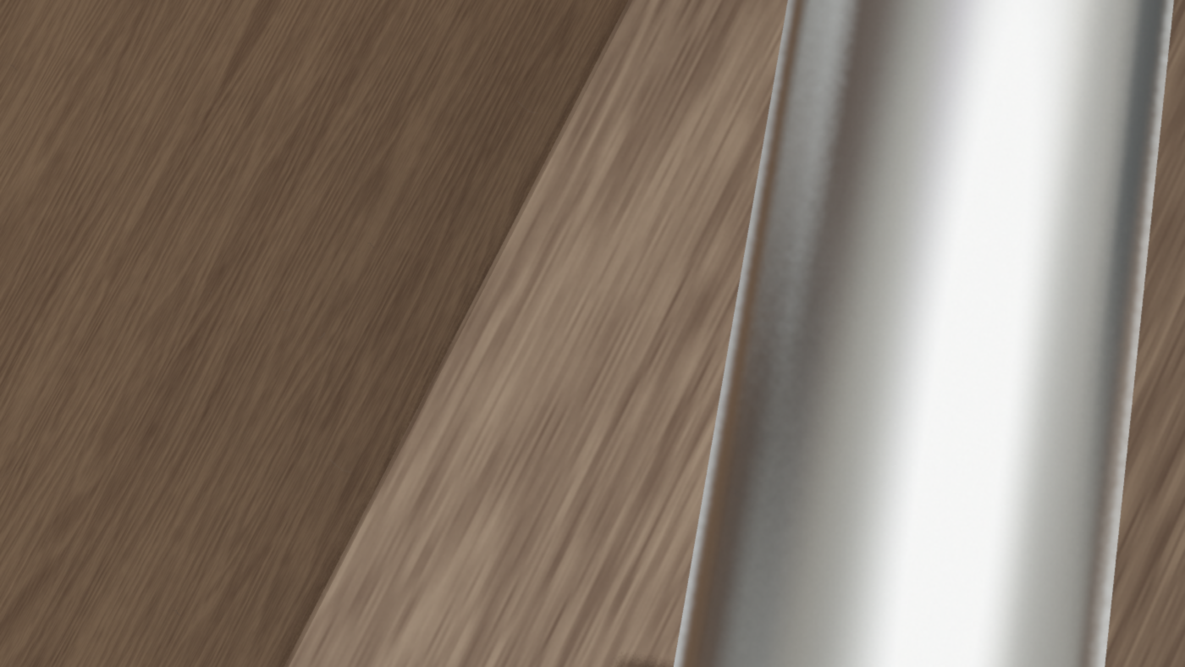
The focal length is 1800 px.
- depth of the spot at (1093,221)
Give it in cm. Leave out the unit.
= 28.4
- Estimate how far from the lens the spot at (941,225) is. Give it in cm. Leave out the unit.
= 27.8
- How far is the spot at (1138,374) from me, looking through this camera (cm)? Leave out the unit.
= 76.7
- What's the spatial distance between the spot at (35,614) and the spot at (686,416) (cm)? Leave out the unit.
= 88.9
